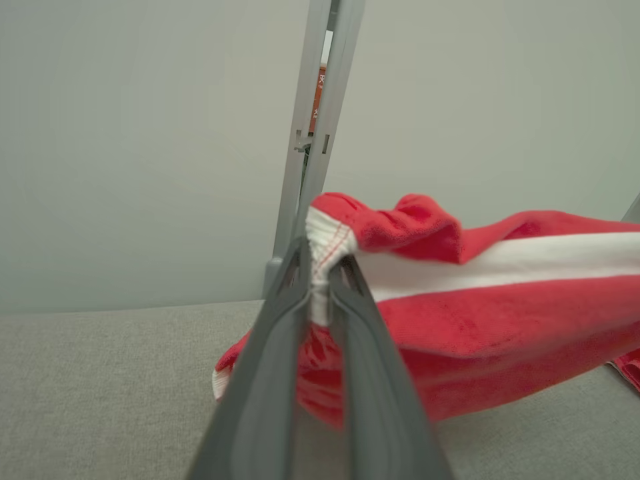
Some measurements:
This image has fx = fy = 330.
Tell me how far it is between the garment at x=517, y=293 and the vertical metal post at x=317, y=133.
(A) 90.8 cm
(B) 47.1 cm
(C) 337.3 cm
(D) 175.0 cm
(B)
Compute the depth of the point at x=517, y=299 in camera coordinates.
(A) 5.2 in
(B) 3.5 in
(A)
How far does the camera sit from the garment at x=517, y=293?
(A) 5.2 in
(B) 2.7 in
(A)
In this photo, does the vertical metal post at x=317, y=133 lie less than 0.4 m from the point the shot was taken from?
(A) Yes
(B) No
(B)
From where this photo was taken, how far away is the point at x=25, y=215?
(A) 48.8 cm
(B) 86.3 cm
(A)
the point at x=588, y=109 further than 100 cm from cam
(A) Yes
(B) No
(B)
